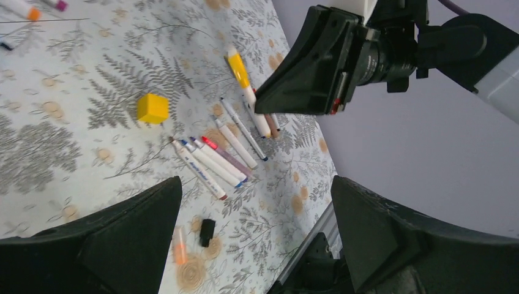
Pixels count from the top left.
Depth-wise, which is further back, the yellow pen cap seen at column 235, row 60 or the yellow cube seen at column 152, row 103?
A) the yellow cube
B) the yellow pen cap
A
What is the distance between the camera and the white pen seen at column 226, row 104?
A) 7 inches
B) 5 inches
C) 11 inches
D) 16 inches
D
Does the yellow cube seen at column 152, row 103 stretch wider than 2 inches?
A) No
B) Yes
A
